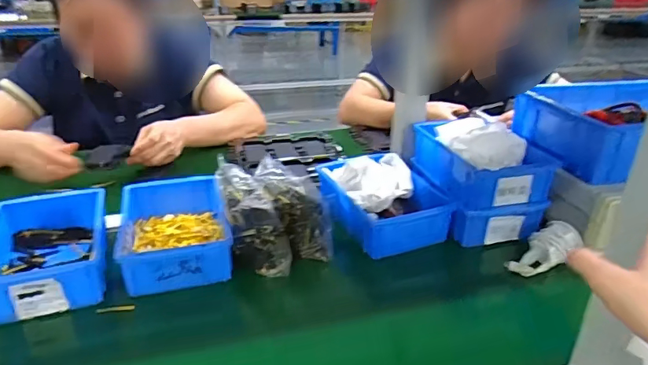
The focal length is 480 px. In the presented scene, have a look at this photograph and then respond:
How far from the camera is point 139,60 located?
42.00 inches

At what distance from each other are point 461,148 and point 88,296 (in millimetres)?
550

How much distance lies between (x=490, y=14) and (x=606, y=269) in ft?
3.189

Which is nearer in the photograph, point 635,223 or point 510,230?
point 635,223

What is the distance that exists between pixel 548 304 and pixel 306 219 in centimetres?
34.7

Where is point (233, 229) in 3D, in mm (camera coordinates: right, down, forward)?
(-116, 60, 624)

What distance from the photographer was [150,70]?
1.090m

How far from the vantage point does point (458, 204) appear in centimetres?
69.2

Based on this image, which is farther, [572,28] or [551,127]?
[572,28]

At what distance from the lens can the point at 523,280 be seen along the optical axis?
68.1 cm

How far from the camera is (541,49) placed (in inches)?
45.43

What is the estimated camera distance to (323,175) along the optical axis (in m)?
0.775

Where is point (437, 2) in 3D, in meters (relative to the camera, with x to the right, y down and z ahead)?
(0.296, -0.469, 1.260)

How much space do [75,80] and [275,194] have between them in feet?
2.096

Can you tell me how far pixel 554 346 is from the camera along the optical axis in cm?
65.7

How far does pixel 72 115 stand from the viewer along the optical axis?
105.6 cm

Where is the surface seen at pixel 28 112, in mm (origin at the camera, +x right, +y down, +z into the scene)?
(-633, -151, 1036)

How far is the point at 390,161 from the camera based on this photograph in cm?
80.5

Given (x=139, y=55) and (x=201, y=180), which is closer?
(x=201, y=180)

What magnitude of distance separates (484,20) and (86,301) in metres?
1.033

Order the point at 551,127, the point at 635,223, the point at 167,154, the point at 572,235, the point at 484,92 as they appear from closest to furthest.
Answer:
the point at 635,223 → the point at 572,235 → the point at 551,127 → the point at 167,154 → the point at 484,92

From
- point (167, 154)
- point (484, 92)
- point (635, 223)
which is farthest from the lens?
point (484, 92)

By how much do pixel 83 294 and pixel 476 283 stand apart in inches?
21.56
